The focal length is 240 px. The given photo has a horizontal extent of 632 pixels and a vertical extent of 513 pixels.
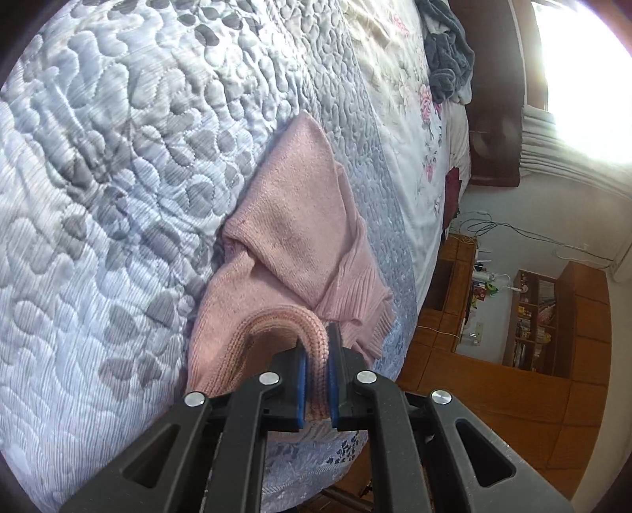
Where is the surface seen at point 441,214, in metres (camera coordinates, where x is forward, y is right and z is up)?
(1.100, 0.636, 0.272)

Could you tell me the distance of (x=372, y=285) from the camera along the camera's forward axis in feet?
1.248

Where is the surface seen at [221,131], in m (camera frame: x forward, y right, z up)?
(0.156, -0.074, 0.106)

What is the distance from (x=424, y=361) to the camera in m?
1.694

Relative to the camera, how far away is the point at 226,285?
18.3 centimetres

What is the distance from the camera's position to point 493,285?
2301mm

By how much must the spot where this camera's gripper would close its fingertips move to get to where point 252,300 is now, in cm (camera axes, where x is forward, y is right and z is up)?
(8.6, -5.9, 0.5)

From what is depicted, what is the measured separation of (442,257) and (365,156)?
2.125 m

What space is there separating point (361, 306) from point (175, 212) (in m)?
0.279

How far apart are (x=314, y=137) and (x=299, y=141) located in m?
0.022

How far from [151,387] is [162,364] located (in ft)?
0.063

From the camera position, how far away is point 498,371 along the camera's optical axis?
4.512ft

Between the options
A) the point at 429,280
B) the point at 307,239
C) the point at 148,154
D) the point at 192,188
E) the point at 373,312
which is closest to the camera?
the point at 148,154

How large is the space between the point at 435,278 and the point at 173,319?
2362mm

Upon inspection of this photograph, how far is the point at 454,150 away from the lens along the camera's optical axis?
1091 millimetres

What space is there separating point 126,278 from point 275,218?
145 mm

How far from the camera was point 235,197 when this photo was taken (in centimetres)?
18.4

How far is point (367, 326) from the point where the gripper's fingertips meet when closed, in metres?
0.356

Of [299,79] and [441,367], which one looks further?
[441,367]

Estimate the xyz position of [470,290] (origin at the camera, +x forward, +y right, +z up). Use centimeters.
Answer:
(192.5, 142.3, -20.5)

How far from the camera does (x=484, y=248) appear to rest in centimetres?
215.1

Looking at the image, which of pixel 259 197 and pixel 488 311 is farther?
pixel 488 311

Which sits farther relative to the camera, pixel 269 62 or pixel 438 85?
pixel 438 85

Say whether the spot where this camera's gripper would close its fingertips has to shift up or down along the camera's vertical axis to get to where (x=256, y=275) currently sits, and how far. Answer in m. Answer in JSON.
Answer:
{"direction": "up", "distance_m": 0.028}

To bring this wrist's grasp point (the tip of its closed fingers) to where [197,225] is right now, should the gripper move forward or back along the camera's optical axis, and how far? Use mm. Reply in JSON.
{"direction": "forward", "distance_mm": 25}

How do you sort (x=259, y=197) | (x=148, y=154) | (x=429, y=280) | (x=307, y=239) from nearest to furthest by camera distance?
(x=148, y=154), (x=259, y=197), (x=307, y=239), (x=429, y=280)

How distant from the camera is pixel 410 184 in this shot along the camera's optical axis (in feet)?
2.035
